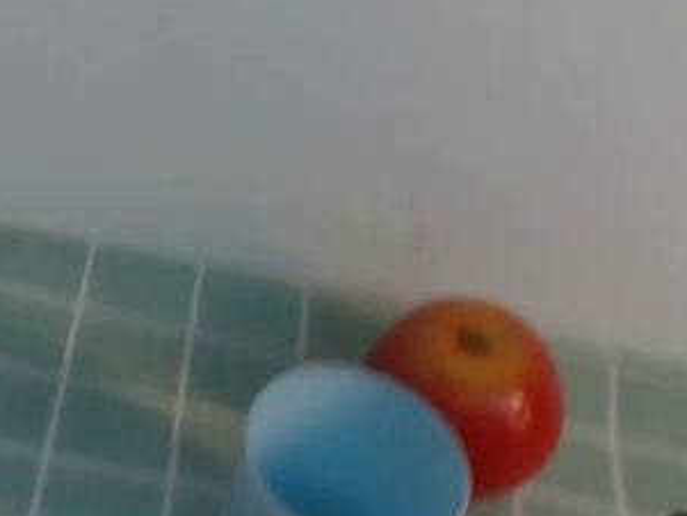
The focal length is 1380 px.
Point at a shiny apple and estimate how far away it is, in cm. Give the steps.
Pixel: (475, 387)
Opposite edges: (417, 306), (545, 461)
Apparent span = sqrt((545 - 417)^2 + (461 - 306)^2) = 201 px
True span ≈ 7.4 cm
Depth = focal length * true span / apparent span = 1380 * 7.4 / 201 = 50.8 cm
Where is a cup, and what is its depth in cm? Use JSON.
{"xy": [334, 501], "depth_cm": 50.9}
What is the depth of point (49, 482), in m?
0.502
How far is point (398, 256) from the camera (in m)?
0.605
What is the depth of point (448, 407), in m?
0.501
